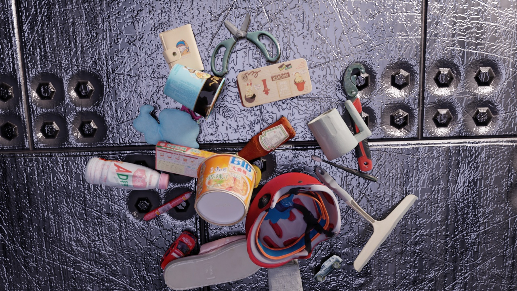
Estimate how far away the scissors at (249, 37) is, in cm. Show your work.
Edges: (210, 63), (279, 44)
Actual size parallel to the image plane ≈ 17.3 cm
Size in the image = √((279 − 210)² + (63 − 44)²) = 72 px
Focal length ≈ 370 px
Depth = focal length × actual size / size in the image = 370 × 17.3 / 72 = 88.9 cm
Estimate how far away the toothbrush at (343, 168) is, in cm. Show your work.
Edges: (311, 156), (377, 180)
Actual size parallel to the image plane ≈ 18.0 cm
Size in the image = √((377 − 311)² + (180 − 156)²) = 70 px
Depth = focal length × actual size / size in the image = 370 × 18.0 / 70 = 95.1 cm
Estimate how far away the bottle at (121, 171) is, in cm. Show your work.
Edges: (85, 169), (168, 182)
Actual size parallel to the image plane ≈ 21.1 cm
Size in the image = √((168 − 85)² + (182 − 169)²) = 84 px
Depth = focal length × actual size / size in the image = 370 × 21.1 / 84 = 92.9 cm
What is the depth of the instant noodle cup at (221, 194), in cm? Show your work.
Edges: (225, 153), (225, 225)
Actual size parallel to the image plane ≈ 17.1 cm
Size in the image = 225 − 153 = 72 px
Depth = focal length × actual size / size in the image = 370 × 17.1 / 72 = 87.9 cm
